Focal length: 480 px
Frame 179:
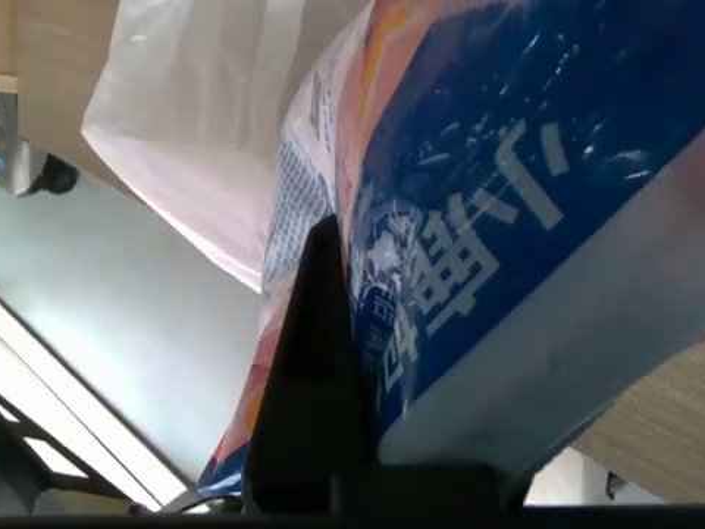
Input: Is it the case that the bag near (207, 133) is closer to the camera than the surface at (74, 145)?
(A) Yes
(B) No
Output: (A) Yes
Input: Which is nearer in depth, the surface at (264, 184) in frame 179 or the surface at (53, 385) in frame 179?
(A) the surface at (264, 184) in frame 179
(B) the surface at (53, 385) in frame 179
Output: (A) the surface at (264, 184) in frame 179
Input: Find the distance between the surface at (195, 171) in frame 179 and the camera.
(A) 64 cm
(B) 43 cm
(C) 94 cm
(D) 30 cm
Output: (D) 30 cm
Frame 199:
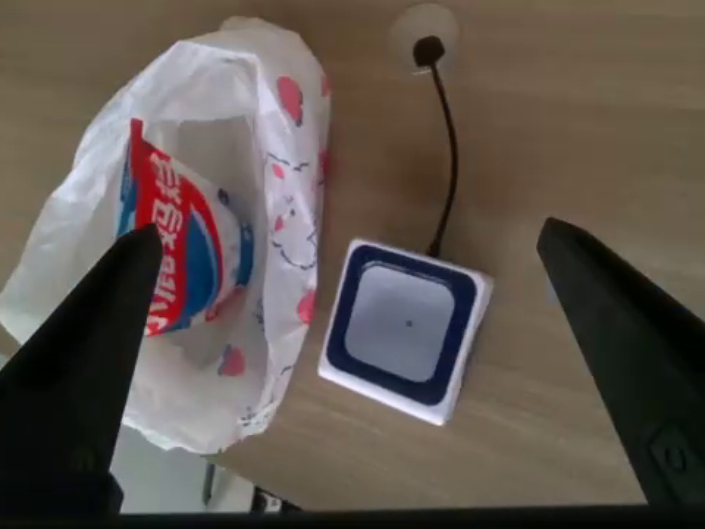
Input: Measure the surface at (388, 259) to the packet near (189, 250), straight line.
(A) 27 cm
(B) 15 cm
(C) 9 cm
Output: (B) 15 cm
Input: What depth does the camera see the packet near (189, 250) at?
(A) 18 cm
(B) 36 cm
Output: (B) 36 cm
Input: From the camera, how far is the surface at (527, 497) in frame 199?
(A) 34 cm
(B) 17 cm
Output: (A) 34 cm
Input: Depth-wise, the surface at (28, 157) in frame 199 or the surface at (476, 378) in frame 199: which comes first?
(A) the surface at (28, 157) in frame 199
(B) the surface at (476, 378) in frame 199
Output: (B) the surface at (476, 378) in frame 199
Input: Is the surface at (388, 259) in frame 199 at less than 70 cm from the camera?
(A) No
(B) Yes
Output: (B) Yes
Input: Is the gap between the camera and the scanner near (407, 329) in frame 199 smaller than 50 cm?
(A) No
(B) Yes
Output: (B) Yes
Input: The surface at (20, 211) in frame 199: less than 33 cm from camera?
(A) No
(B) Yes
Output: (A) No
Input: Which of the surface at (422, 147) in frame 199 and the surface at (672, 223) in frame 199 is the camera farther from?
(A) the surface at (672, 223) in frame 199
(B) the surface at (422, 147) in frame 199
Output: (B) the surface at (422, 147) in frame 199
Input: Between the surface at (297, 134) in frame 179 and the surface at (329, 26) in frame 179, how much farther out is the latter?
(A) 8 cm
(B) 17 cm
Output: (B) 17 cm
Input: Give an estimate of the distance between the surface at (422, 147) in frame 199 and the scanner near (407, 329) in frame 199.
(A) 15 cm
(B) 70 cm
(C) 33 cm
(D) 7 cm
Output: (A) 15 cm
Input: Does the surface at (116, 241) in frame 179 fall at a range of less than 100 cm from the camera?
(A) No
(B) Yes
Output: (A) No
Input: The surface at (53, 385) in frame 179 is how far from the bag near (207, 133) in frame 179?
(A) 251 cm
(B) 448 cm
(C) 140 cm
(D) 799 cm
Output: (A) 251 cm
